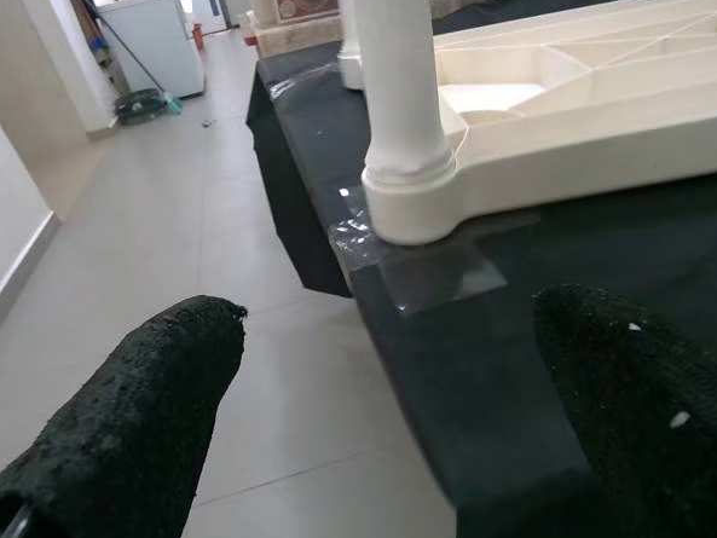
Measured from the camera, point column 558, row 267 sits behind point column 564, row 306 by 5.7 inches.
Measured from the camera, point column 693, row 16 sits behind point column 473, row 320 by 7.1 inches.
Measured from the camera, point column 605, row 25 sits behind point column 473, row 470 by 10.1 inches.
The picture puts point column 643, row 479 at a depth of 2.7 inches.
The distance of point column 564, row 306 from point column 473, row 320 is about 5.0 inches.
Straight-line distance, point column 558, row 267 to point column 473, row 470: 4.5 inches.
